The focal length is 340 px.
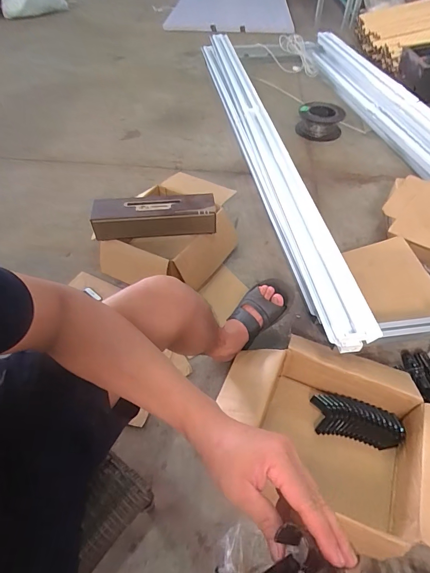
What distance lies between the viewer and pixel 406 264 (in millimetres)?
1011

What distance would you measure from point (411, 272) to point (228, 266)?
578 millimetres

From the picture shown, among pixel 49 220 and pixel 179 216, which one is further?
pixel 49 220

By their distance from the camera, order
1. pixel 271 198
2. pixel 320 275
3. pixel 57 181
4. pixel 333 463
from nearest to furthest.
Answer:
pixel 333 463 → pixel 320 275 → pixel 271 198 → pixel 57 181

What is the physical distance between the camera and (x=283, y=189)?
1.489m

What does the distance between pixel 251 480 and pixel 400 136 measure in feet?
5.990

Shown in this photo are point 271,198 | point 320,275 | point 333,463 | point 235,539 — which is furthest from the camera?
point 271,198

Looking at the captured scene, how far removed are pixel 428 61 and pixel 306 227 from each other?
5.528 ft

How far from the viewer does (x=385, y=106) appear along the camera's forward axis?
1784mm

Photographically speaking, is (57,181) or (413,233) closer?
(413,233)

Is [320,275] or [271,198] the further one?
[271,198]

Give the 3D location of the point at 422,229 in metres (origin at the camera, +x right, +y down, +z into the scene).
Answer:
(0.690, -0.191, 1.128)

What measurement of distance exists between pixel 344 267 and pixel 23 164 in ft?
6.277

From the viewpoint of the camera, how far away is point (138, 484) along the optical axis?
0.579 meters

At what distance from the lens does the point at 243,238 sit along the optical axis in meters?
1.287

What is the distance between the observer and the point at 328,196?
4.833ft

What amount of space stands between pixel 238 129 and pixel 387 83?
0.942m

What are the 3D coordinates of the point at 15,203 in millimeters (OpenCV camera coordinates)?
(-1028, -428, 1751)

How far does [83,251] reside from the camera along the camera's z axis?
135.9cm

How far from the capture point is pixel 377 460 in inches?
30.09

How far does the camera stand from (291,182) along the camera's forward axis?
4.866ft

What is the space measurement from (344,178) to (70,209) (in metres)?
1.267

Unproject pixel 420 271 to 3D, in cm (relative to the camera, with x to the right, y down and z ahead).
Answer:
(59.4, -4.4, 98.2)
